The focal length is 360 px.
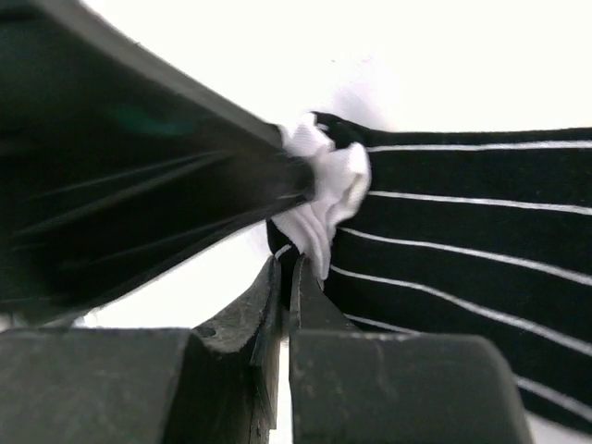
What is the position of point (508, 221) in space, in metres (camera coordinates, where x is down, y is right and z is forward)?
(0.000, 0.061, 0.107)

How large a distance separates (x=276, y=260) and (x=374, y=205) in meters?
0.041

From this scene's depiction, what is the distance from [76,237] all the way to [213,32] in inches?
5.99

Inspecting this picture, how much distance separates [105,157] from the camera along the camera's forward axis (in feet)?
0.273

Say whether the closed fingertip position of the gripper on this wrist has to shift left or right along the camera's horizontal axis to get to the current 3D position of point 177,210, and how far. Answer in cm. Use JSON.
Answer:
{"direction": "left", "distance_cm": 2.9}

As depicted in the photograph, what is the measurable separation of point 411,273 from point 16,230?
0.360ft

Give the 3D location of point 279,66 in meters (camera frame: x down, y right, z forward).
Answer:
(-0.071, -0.011, 0.166)

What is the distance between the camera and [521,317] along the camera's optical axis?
10.4 cm

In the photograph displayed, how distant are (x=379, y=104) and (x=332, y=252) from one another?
5.8 cm

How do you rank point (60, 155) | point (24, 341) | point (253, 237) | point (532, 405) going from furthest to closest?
point (253, 237), point (532, 405), point (60, 155), point (24, 341)

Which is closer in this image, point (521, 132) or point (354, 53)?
point (521, 132)

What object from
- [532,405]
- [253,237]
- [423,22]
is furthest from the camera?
[253,237]

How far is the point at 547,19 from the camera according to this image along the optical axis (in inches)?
4.02

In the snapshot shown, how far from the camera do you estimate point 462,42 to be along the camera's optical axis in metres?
0.116

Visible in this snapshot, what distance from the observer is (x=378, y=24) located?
5.29 inches

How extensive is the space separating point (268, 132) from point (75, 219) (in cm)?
5.5

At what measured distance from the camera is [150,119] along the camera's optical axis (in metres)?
0.083

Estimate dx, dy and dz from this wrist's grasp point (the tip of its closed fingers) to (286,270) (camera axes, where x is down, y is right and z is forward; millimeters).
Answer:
(-1, -1, -20)

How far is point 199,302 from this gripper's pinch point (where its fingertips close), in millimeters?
89

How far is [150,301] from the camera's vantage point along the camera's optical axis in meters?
0.247

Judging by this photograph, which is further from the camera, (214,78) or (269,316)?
(214,78)

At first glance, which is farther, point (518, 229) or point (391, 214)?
point (391, 214)

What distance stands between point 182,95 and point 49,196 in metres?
0.037

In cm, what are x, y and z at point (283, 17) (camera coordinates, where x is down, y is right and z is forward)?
(-9.2, -0.9, 16.3)

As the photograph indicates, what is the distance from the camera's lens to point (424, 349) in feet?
0.107

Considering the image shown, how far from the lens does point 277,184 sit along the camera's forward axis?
112 mm

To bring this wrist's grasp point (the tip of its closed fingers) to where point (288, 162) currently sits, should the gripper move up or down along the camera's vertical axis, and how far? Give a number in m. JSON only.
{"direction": "up", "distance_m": 0.036}
